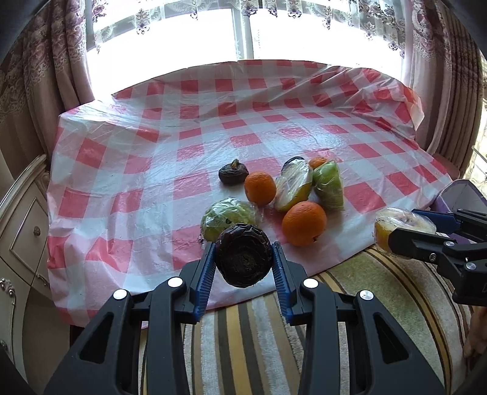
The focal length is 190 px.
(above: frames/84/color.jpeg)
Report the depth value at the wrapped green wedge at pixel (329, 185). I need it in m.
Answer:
Around 0.180 metres
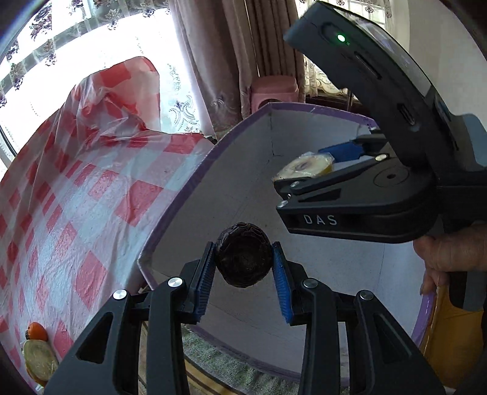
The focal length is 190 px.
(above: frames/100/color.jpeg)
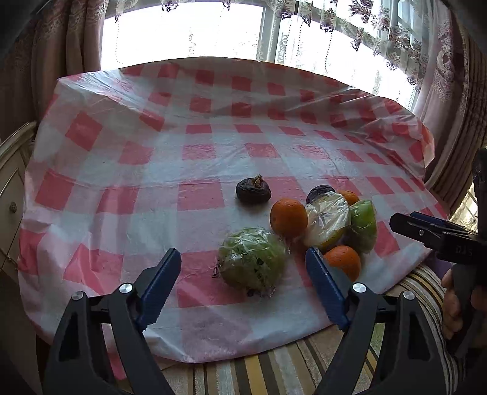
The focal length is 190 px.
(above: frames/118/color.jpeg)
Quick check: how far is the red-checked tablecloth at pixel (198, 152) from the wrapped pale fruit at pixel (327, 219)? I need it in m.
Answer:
Around 0.231 metres
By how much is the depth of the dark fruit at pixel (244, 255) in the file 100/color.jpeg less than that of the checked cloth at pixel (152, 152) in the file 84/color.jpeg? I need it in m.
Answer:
0.265 metres
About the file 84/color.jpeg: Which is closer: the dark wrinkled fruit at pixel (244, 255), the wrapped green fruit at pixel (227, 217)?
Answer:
The dark wrinkled fruit
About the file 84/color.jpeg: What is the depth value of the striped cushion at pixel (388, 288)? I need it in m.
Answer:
Around 0.114 metres
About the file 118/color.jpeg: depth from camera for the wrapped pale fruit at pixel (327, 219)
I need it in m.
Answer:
Around 0.171 metres
